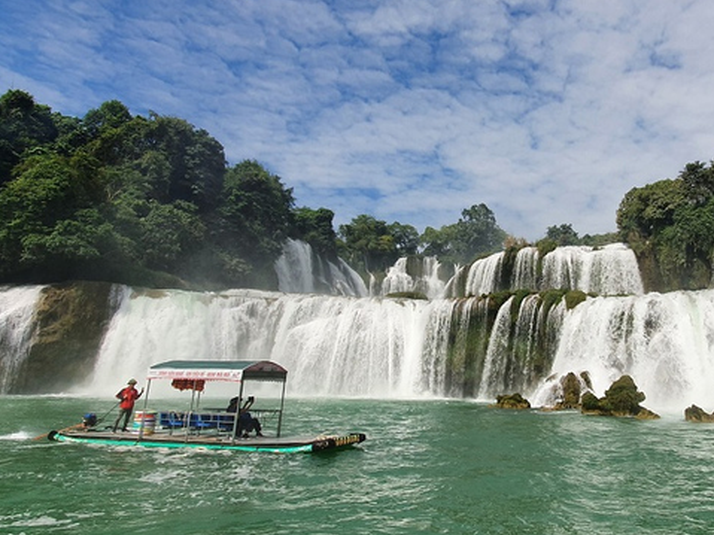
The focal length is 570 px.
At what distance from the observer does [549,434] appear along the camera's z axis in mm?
14700

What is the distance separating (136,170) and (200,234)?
729cm

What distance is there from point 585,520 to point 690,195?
30741mm

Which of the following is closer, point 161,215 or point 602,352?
point 602,352

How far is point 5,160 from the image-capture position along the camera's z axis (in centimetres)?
4095

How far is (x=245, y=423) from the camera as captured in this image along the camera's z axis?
13348mm

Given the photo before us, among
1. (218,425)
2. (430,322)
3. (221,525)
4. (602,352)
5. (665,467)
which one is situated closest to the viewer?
(221,525)

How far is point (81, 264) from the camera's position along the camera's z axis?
111 ft

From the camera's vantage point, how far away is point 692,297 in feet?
71.5

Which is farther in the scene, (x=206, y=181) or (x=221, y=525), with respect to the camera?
(x=206, y=181)

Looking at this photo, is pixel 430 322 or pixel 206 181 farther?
pixel 206 181

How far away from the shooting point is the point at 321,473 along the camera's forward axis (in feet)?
34.9

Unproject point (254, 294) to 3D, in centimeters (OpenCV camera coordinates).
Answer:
(-580, 154, 3388)

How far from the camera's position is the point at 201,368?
13333 mm

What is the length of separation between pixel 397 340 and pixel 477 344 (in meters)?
4.06

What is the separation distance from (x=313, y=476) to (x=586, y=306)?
17271 millimetres

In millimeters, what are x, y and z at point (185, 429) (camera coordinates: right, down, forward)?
(-3884, 3738, 13738)

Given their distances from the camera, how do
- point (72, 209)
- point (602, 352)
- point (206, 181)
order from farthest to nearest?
point (206, 181), point (72, 209), point (602, 352)

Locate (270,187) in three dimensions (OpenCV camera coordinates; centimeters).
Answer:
(-729, -699, 5045)

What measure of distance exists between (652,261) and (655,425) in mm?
19403

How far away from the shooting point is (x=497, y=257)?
116 feet

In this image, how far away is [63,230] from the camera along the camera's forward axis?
3256 centimetres

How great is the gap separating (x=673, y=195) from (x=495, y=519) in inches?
1222
